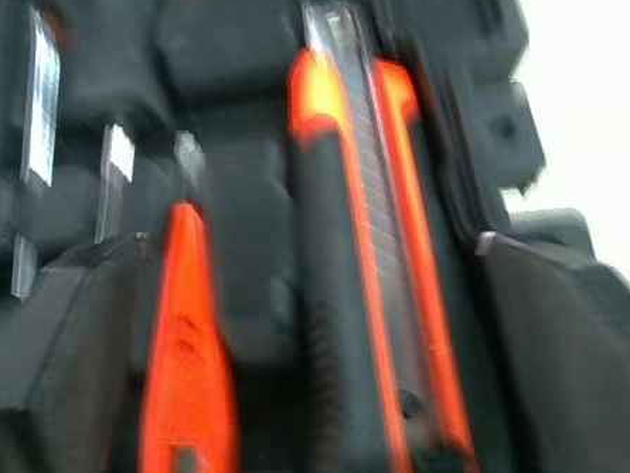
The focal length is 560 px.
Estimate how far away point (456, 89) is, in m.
0.119
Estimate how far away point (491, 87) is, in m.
0.117
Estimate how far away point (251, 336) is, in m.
0.113
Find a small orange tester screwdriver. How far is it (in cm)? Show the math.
Location: (184, 391)
Edge pixels: (147, 371), (230, 371)
Size in pixels = 230 − 147 = 83 px
Physical size ≈ 1.6 cm
Depth = focal length × physical size ÷ size in pixels = 560 × 1.6 ÷ 83 = 10.8 cm
